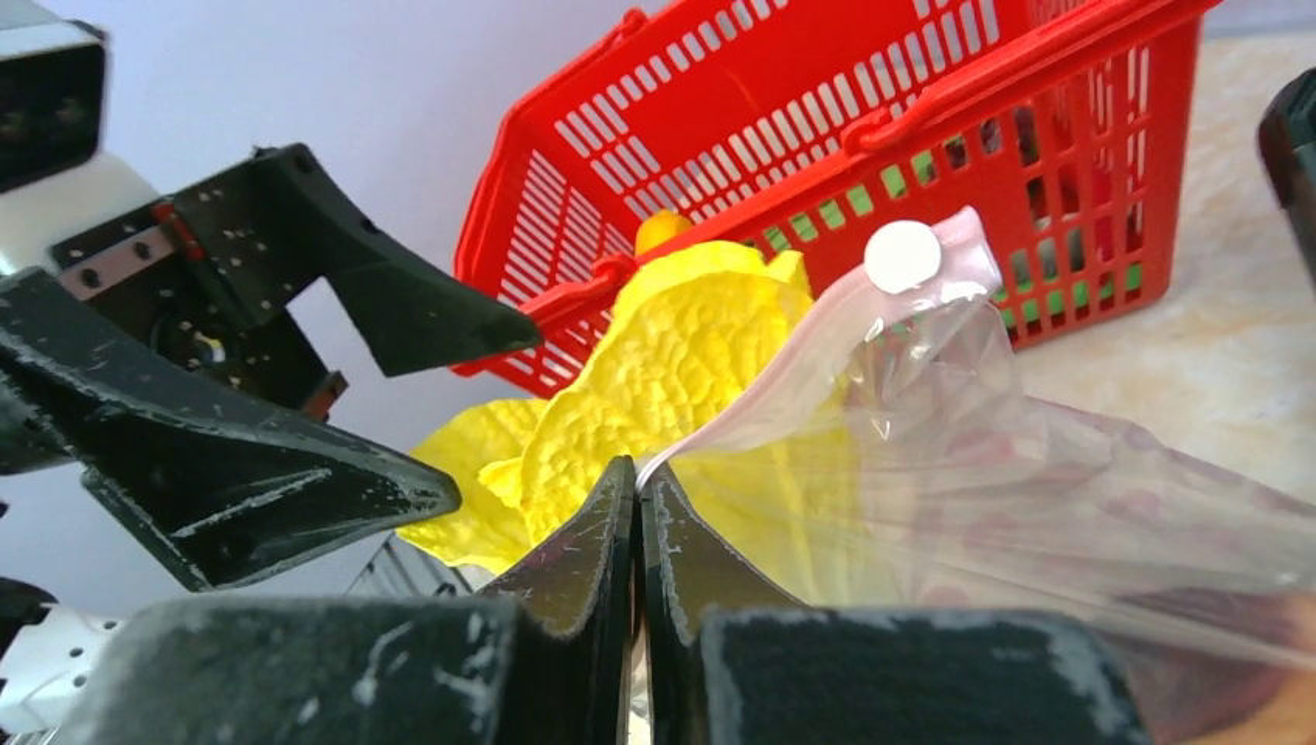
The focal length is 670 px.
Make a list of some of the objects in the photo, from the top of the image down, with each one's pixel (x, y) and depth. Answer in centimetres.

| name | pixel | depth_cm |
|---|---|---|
| red plastic basket | [807, 126] | 61.1 |
| yellow object | [663, 225] | 65.3 |

